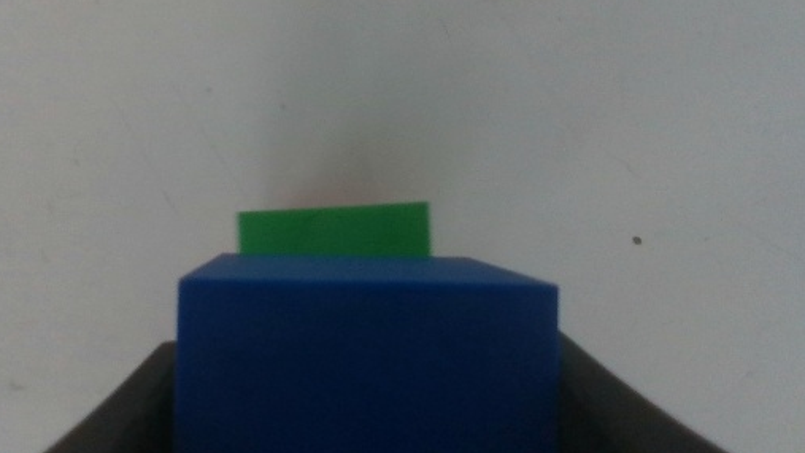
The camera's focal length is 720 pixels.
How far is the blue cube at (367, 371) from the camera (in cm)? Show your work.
True size ≈ 5.4 cm
Edges: (177, 371), (558, 371)
Size in the image = 558 - 177 = 381 px
Distance from the camera = focal length × true size / size in the image = 720 × 5.4 / 381 = 10.2 cm
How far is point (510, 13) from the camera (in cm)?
28.8
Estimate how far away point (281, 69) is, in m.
0.282
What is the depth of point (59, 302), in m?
0.272
